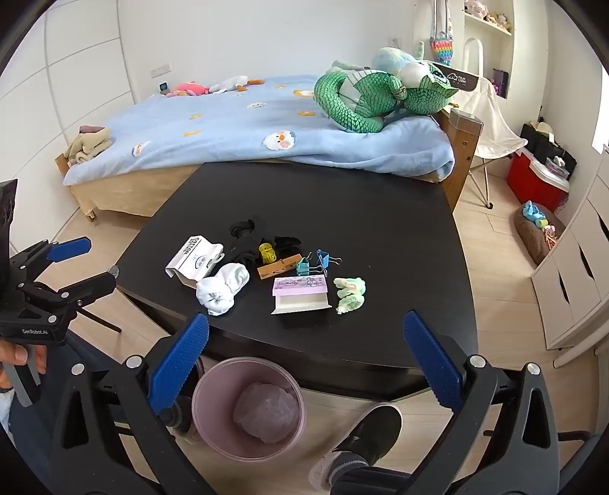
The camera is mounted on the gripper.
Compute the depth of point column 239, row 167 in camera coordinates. 0.523 m.
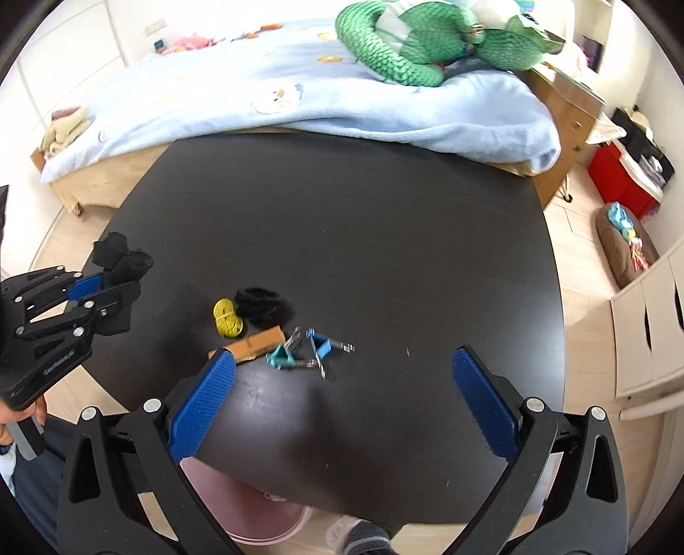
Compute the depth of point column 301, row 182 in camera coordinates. 0.277 m.
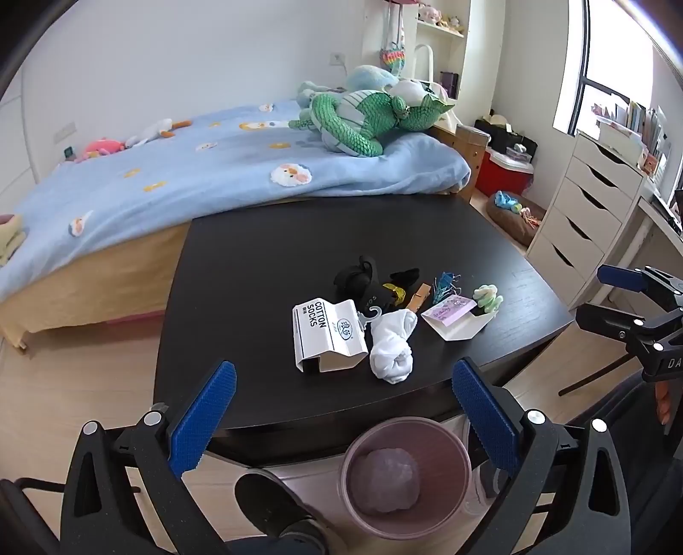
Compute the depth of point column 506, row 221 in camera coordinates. 1.175 m.
